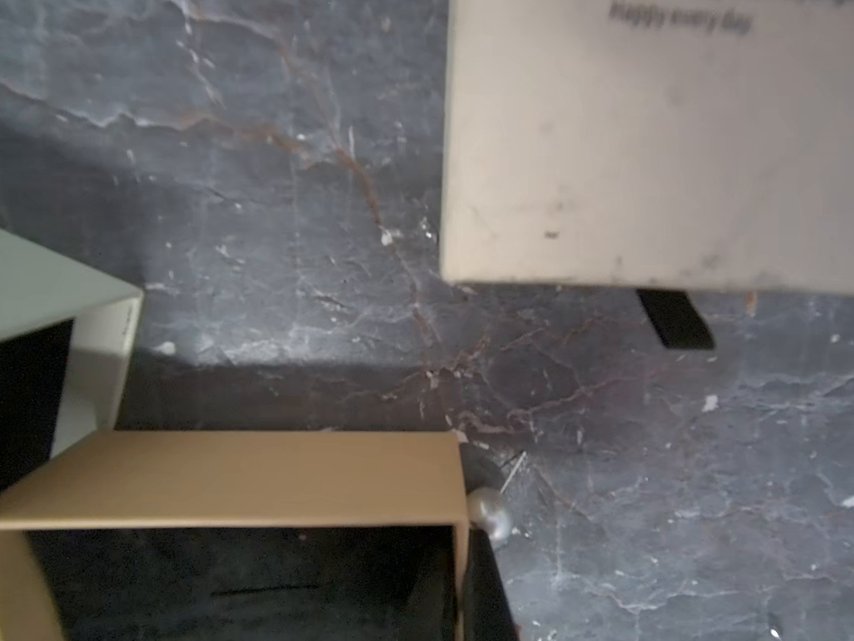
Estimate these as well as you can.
- how far away is the box at (130, 480) from the camera in this shot
(a) 3 inches
(b) 6 inches
- a
- In the gripper frame, how far must I translate up or down so I'm aligned with the box at (130, 480)?
(a) up 1 inch
(b) down 1 inch
- a
- Is it a move to the right to line the TCP up with the box at (130, 480)?
(a) Yes
(b) No
- b
